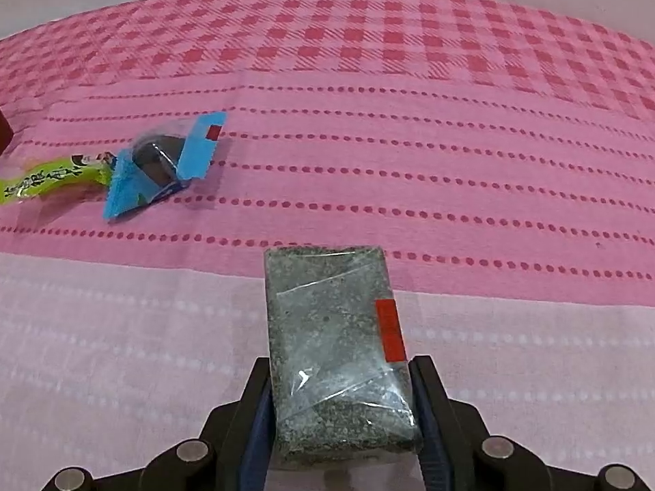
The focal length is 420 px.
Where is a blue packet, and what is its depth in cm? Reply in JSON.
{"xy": [160, 165], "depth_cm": 15.5}
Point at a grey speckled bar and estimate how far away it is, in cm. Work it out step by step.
Pixel: (334, 346)
Edges: (270, 358), (402, 344)
Apparent span = sqrt((402 - 270)**2 + (358 - 344)**2) = 133 px
Actual span ~ 3.6 cm
Distance = focal length * actual span / apparent span = 420 * 3.6 / 133 = 11.4 cm
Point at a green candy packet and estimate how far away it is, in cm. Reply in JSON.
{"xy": [50, 179], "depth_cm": 15.2}
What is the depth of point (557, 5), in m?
0.272
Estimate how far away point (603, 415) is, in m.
0.115
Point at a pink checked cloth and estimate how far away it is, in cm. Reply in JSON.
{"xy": [481, 87], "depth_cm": 20.8}
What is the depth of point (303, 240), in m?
0.155
